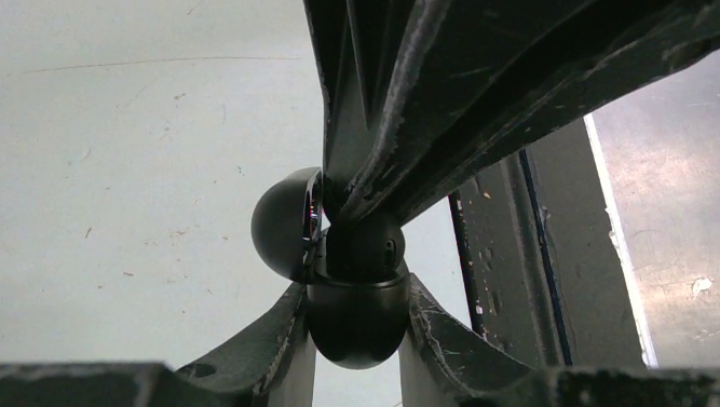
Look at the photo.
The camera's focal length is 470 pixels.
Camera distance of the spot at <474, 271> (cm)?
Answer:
32.4 cm
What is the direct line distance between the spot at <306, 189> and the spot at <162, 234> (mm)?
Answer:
231 mm
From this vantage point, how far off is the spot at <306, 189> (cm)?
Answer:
10.3 cm
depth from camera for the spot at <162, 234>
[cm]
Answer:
30.2 cm
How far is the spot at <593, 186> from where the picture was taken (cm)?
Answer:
35.5 cm
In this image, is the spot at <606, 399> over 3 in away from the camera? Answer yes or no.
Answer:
No
